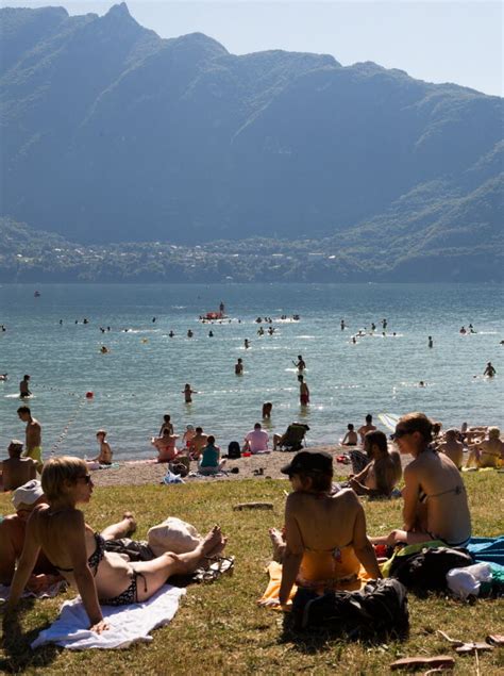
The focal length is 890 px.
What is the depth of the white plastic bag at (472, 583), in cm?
705.9
